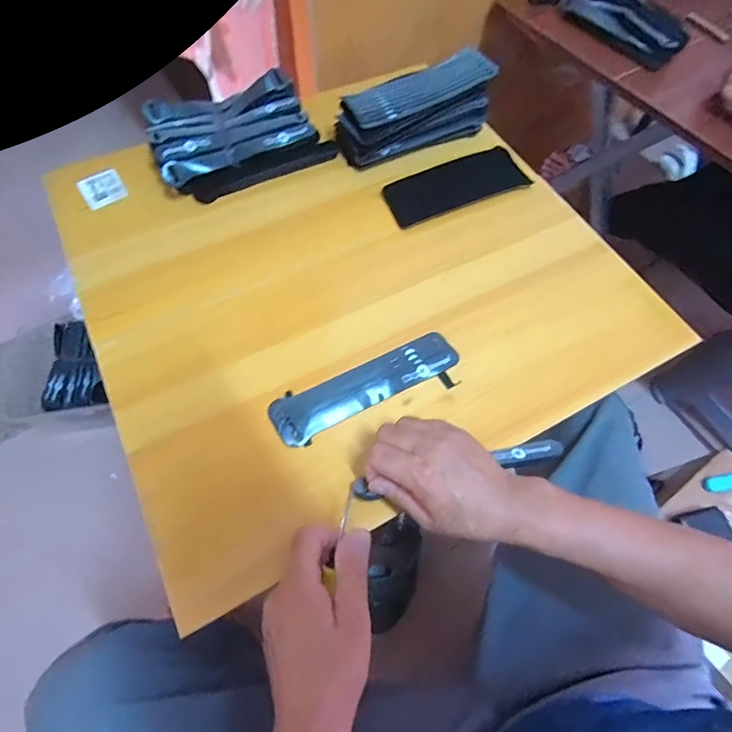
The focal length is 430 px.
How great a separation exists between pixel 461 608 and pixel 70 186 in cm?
89.5

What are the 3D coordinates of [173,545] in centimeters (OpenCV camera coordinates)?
(-17.0, 15.9, 38.5)

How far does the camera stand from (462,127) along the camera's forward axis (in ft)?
2.005

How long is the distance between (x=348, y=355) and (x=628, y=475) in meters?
0.381

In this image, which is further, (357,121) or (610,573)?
(357,121)

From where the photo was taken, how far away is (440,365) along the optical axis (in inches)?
18.15

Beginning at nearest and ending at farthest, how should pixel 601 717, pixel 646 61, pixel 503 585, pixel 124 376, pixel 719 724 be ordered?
1. pixel 719 724
2. pixel 601 717
3. pixel 124 376
4. pixel 503 585
5. pixel 646 61

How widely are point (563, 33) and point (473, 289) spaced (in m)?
0.541

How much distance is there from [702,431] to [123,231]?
115.0 centimetres

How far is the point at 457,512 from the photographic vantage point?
1.104 ft

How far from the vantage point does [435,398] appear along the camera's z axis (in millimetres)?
451

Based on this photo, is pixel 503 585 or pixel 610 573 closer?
pixel 610 573

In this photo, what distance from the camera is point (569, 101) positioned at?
1.336 meters

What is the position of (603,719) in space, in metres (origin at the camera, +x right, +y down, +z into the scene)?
(0.170, 0.253, 0.311)

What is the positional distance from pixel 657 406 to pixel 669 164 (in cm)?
83.7

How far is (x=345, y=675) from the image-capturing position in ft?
0.920

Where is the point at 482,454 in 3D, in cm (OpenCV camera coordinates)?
(9.8, 7.4, 36.4)

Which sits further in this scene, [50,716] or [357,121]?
[357,121]

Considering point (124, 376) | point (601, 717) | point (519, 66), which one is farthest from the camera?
point (519, 66)

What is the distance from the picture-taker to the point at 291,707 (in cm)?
27.2

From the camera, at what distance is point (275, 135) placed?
0.559 metres

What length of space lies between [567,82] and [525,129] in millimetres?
233

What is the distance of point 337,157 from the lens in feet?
1.973
